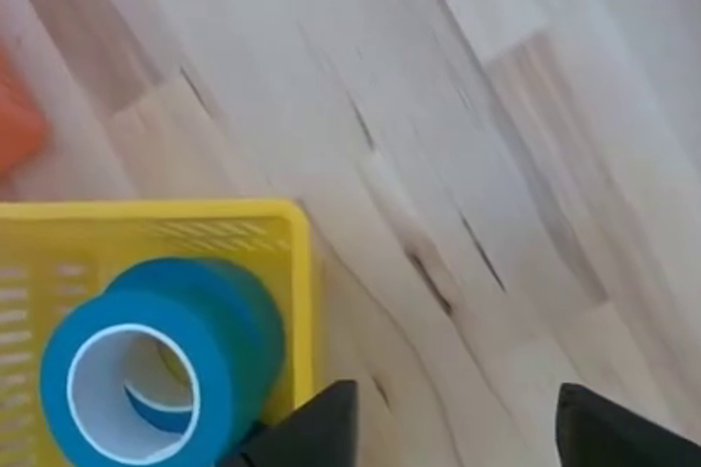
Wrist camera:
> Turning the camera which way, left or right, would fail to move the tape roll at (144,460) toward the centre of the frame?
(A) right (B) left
A
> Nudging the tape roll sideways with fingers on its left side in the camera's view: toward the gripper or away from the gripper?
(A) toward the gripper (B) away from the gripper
A
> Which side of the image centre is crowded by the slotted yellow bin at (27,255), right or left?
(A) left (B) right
A
